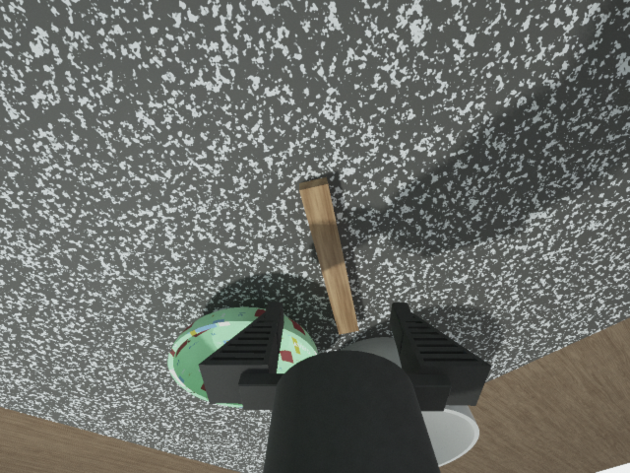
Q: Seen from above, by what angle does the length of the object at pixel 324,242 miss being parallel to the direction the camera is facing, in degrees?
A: 9 degrees
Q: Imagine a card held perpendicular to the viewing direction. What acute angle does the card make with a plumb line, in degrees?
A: 56 degrees
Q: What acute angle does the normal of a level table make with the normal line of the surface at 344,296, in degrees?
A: 0 degrees
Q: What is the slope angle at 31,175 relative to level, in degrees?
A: 0 degrees
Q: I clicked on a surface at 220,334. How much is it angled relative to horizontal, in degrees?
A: 0 degrees
